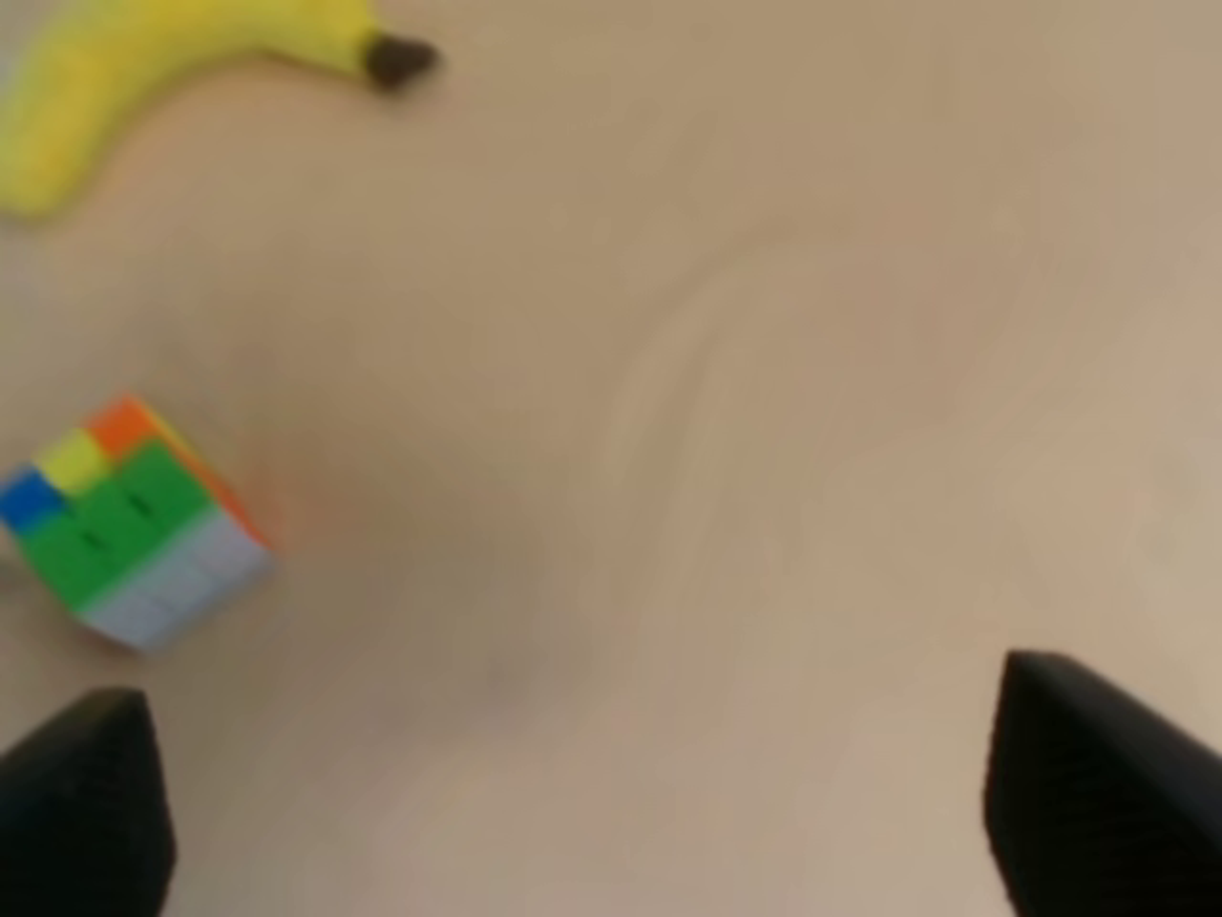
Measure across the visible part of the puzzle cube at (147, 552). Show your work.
Actual span ≈ 7.5 cm
Edge pixels: (65, 436), (194, 618)
Span in pixels = √((194 - 65)² + (618 - 436)²) = 223 px
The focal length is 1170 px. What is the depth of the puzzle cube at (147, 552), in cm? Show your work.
Distance from the camera = focal length × actual span / span in pixels = 1170 × 7.5 / 223 = 39.3 cm
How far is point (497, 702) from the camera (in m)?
0.401
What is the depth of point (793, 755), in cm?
39.3
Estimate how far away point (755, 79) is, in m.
0.484
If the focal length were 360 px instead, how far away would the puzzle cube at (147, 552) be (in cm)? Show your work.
Distance from the camera = focal length × actual span / span in pixels = 360 × 7.5 / 223 = 12.1 cm
